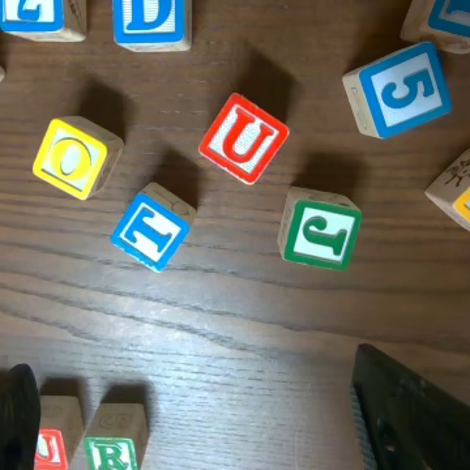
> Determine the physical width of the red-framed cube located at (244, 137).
0.030 m
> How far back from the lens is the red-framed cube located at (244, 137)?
0.185 m
